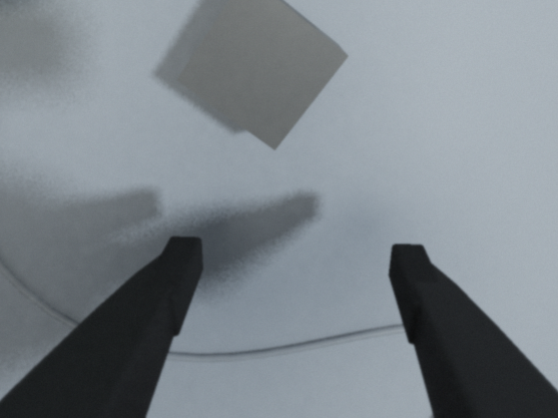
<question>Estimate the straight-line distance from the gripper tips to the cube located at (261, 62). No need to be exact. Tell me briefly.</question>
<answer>Distance from the claw tips to the cube located at (261, 62) is estimated at 2 inches.</answer>
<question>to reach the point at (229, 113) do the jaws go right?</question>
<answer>no</answer>
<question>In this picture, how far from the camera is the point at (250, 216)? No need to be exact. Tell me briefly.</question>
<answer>From where the picture was taken, the point at (250, 216) is about 7 inches away.</answer>
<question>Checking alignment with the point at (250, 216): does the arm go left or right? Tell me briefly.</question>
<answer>In this image, the point at (250, 216) sits on the gripper's left.</answer>
